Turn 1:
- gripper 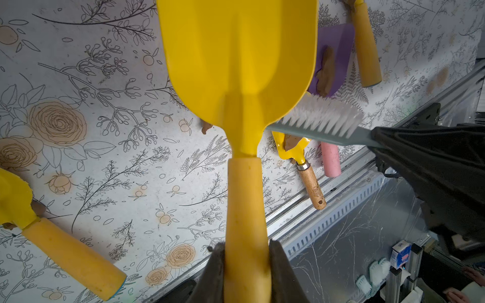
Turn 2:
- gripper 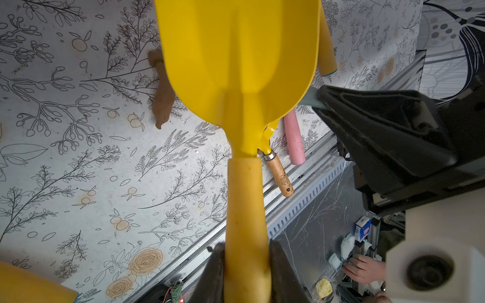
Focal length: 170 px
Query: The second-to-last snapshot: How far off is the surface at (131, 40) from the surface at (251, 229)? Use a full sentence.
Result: The 3D distance between the surface at (251, 229) and the surface at (131, 40) comes to 18.7 centimeters.
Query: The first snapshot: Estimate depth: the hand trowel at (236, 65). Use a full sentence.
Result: The distance between the lens and the hand trowel at (236, 65) is 8.6 centimeters.
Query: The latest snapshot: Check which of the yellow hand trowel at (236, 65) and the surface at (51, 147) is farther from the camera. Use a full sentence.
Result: Looking at the yellow hand trowel at (236, 65) and the surface at (51, 147), the one further back is the surface at (51, 147).
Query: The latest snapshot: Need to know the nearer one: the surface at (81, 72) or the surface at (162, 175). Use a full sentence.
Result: Of the surface at (81, 72) and the surface at (162, 175), the camera is closer to the surface at (81, 72).
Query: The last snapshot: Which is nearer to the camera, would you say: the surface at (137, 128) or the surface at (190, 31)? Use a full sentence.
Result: Of the surface at (137, 128) and the surface at (190, 31), the one in front from the camera's view is the surface at (190, 31).
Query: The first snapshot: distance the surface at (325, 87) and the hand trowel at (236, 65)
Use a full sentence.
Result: The surface at (325, 87) and the hand trowel at (236, 65) sit about 20.1 centimeters from each other.
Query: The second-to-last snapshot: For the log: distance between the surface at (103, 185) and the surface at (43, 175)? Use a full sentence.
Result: The surface at (103, 185) and the surface at (43, 175) are 4.6 centimeters apart.
